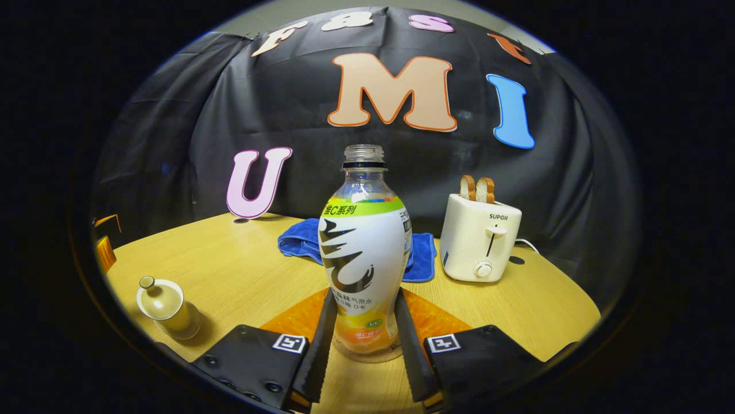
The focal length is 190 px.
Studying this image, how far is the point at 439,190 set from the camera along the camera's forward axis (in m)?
0.585

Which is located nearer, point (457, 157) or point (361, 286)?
point (361, 286)

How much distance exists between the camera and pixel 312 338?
7.2 cm

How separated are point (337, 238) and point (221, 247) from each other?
0.443 m

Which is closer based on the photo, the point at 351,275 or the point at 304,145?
the point at 351,275

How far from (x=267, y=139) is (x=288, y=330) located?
776 millimetres

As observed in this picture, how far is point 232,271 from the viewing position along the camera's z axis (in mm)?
270

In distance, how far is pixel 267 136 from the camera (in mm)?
615

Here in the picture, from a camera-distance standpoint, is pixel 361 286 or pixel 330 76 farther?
pixel 330 76

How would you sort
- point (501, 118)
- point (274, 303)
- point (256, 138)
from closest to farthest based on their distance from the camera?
1. point (274, 303)
2. point (501, 118)
3. point (256, 138)

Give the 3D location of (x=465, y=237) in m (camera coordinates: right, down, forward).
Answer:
(0.165, 0.051, 0.280)

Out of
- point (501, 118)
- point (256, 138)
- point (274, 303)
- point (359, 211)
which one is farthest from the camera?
point (256, 138)

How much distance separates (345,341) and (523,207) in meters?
0.772

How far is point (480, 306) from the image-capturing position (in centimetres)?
22.4

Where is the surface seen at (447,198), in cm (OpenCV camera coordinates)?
(27.0, -4.9, 58.6)

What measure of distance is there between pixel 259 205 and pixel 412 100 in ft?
2.242

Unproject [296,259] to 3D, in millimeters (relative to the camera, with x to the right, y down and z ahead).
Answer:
(-161, 121, 377)

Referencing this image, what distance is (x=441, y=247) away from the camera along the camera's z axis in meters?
0.429

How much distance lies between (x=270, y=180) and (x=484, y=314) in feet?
2.516

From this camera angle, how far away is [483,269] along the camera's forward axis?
0.844 ft

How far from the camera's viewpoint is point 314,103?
1.767 feet

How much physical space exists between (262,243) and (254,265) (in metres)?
0.126

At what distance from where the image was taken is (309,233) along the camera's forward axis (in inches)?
18.17
